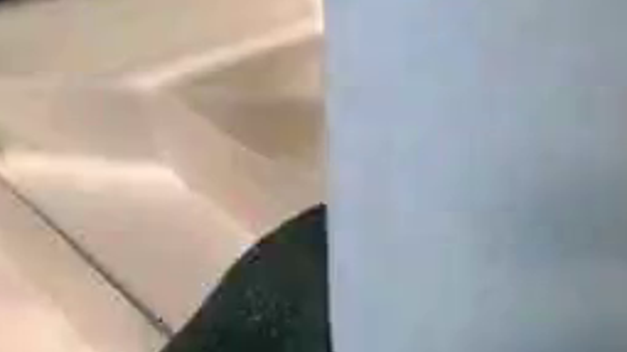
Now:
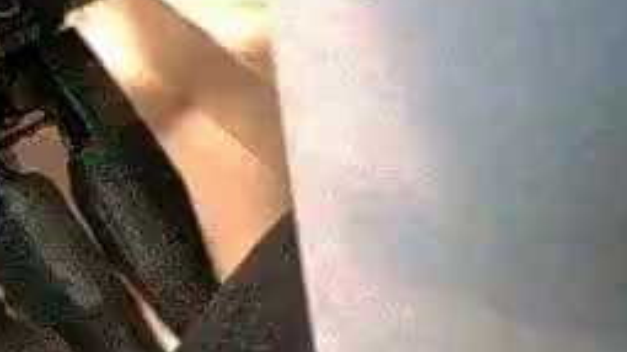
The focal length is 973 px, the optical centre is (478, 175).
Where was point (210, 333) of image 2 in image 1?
on the gripper
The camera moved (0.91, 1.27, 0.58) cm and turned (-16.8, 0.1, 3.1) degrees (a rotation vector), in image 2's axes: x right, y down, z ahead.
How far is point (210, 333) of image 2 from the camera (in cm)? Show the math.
Match in image 1: it moves with the camera, so can't triangulate
Estimated depth ~ 7.9 cm
